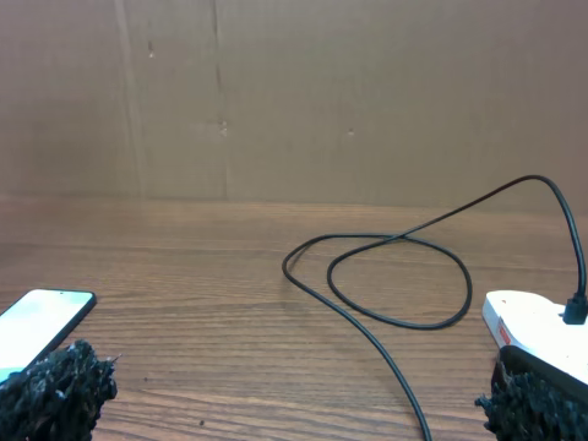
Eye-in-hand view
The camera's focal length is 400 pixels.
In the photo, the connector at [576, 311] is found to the right of the gripper.
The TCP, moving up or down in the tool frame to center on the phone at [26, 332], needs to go 17.4 centimeters down.
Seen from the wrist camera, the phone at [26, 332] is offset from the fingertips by 25.4 centimeters to the left.
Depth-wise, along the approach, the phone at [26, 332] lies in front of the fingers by 21.2 centimeters.
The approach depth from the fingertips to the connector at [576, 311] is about 16.6 centimeters.
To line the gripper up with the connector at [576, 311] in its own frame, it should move 20.2 centimeters to the right and 11.2 centimeters down.
